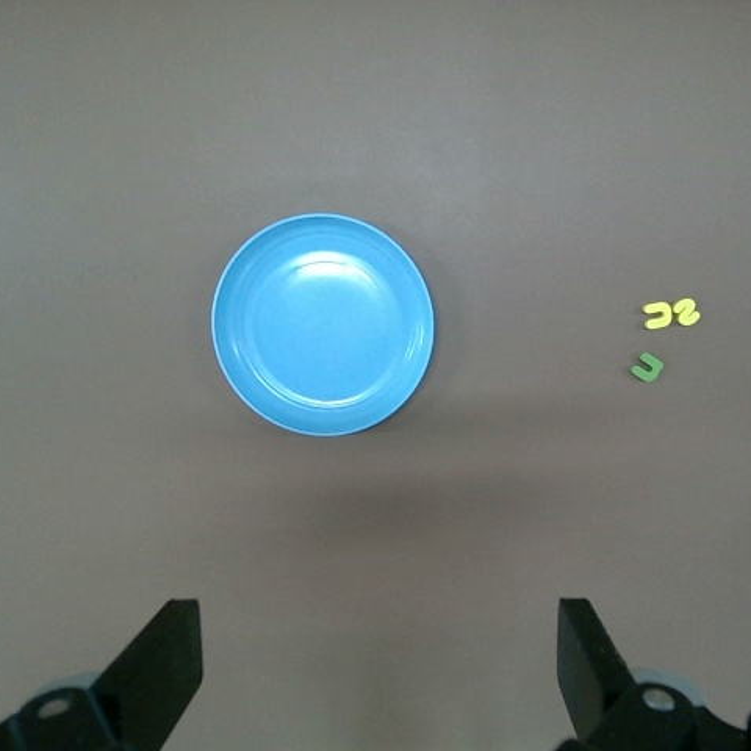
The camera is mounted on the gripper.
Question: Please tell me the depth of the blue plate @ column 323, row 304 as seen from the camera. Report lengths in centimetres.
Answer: ~55.3 cm.

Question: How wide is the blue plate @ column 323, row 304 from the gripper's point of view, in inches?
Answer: ~7.7 in.

